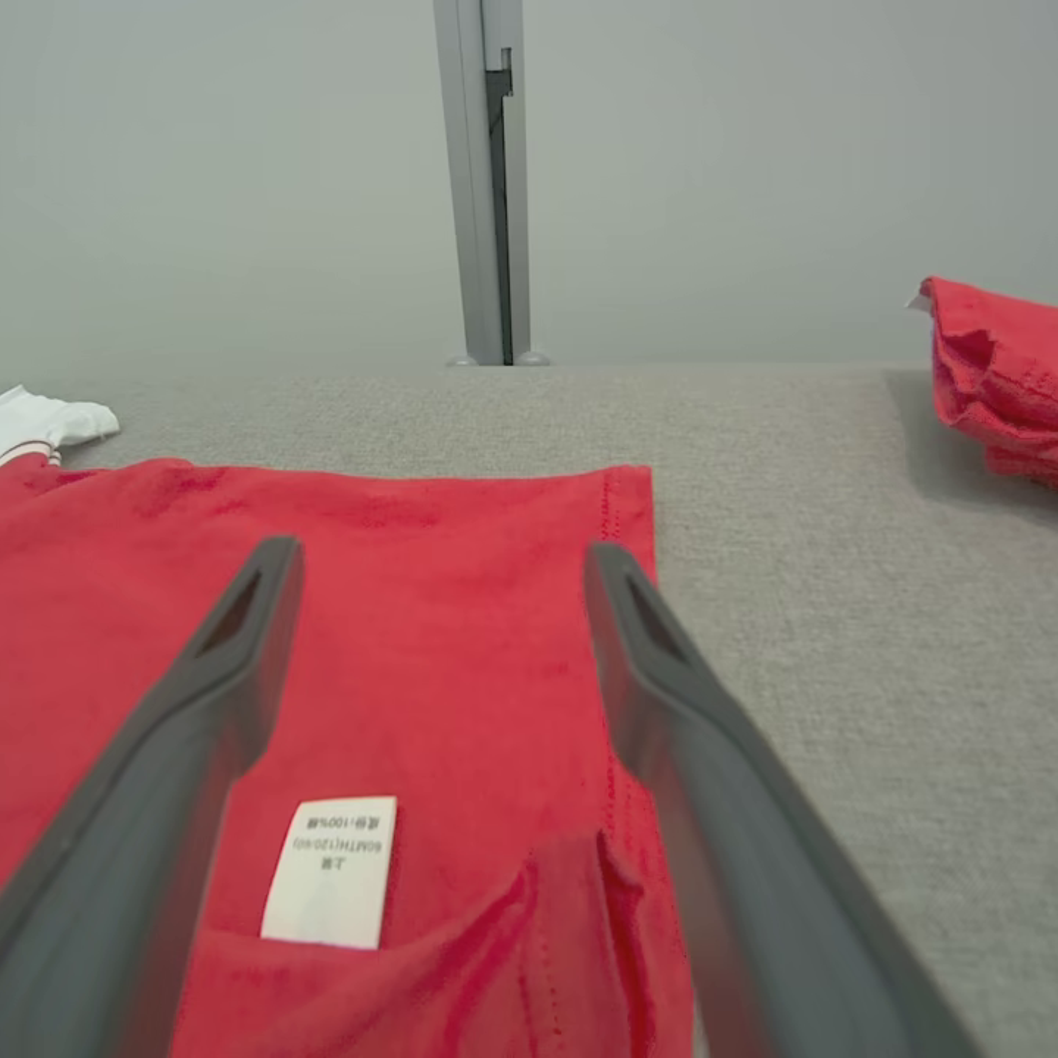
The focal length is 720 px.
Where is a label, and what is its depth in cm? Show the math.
Position in the image: (334, 857)
Endpoints: (320, 943), (336, 799)
Span in pixels = sqrt((336 - 320)^2 + (943 - 799)^2) = 145 px
True span ≈ 3.1 cm
Depth = focal length * true span / span in pixels = 720 * 3.1 / 145 = 15.4 cm
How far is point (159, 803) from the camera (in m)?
0.066
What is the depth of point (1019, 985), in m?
0.138
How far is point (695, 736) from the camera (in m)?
0.075
